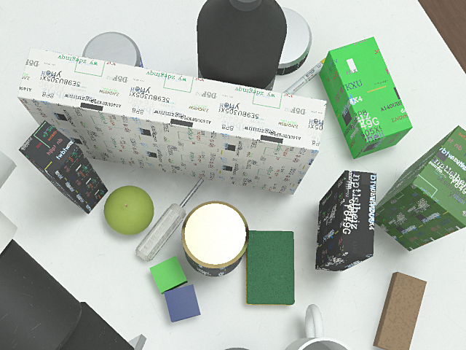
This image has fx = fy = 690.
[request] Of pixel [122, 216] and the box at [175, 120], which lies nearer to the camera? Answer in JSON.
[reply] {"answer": "box at [175, 120]"}
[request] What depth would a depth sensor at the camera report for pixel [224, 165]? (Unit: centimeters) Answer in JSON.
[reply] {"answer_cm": 78.7}
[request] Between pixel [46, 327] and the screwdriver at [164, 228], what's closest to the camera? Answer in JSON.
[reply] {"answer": "pixel [46, 327]"}
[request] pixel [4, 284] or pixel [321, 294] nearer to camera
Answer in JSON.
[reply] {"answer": "pixel [4, 284]"}
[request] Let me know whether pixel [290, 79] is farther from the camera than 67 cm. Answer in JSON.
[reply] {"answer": true}
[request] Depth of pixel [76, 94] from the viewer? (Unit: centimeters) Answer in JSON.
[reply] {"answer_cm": 67.0}
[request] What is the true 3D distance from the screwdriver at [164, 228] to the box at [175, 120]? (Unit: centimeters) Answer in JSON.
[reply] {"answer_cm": 20.2}
